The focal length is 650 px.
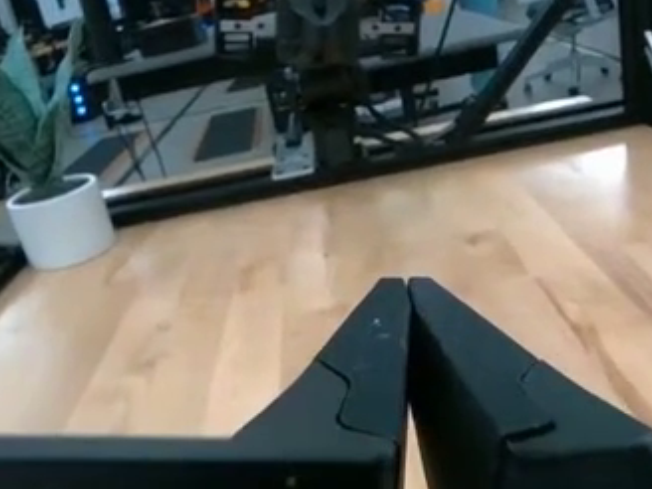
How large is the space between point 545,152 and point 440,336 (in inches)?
27.87

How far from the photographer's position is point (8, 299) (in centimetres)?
65.6

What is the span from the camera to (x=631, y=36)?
2.338ft

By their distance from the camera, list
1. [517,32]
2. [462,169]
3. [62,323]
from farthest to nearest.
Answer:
1. [517,32]
2. [462,169]
3. [62,323]

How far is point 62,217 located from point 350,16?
371mm

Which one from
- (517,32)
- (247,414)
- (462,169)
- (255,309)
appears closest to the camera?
(247,414)

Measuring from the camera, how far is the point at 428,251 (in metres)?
0.56

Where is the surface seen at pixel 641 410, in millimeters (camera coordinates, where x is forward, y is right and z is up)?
(335, 164, -86)

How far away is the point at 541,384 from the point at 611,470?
0.03 meters

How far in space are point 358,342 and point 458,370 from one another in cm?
1.3

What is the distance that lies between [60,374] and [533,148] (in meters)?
0.56

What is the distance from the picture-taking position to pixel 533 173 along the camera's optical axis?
676mm

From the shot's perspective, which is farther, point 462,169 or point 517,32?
point 517,32

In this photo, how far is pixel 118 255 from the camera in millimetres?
708

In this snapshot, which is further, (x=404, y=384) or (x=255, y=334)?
(x=255, y=334)

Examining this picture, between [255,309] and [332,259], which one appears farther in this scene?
[332,259]

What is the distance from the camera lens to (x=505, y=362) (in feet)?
0.24

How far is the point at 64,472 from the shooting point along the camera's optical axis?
0.04 metres

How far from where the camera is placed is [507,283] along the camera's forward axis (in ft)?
1.58

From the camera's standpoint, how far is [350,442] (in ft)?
0.19

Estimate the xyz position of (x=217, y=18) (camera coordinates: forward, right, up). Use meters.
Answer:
(0.545, -0.093, 0.194)

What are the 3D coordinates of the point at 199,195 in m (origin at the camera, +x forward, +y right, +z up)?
(0.787, -0.153, 0.060)

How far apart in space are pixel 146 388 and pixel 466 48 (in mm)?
904
